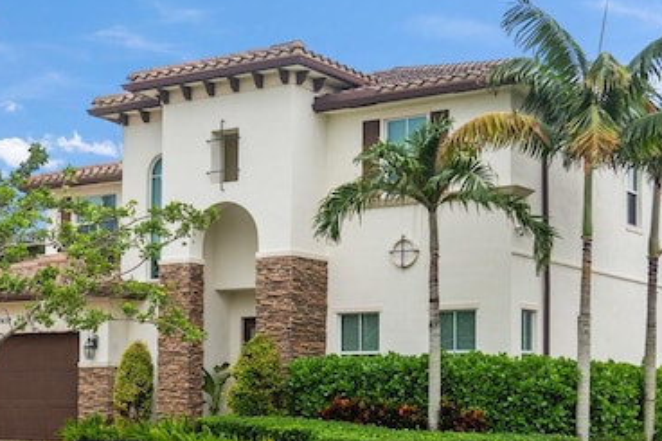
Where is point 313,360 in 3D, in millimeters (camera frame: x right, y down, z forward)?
(-340, 2783, 24145)

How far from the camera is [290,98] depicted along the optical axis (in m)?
25.4

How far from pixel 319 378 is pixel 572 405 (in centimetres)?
493

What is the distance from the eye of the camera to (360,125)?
2582 centimetres

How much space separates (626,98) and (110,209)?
30.3 ft

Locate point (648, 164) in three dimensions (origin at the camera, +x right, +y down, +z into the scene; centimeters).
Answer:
(574, -101, 2260)

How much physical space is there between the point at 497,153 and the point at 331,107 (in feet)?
12.7

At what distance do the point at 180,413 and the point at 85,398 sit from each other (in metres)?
2.43

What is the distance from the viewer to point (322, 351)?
25725 mm

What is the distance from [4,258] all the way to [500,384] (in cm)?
916

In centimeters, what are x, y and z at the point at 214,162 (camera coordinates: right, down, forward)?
(-252, -125, 2634)

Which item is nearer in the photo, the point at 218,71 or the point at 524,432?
the point at 524,432

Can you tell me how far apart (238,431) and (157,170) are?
817 cm

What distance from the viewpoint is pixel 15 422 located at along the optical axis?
2802cm

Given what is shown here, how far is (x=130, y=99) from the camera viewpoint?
1105 inches

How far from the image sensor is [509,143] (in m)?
21.8

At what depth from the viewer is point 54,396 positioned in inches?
1084

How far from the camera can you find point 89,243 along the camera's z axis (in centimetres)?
2224

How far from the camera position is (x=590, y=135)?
1984 centimetres

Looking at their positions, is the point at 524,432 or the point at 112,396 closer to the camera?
the point at 524,432

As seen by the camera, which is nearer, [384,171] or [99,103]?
[384,171]
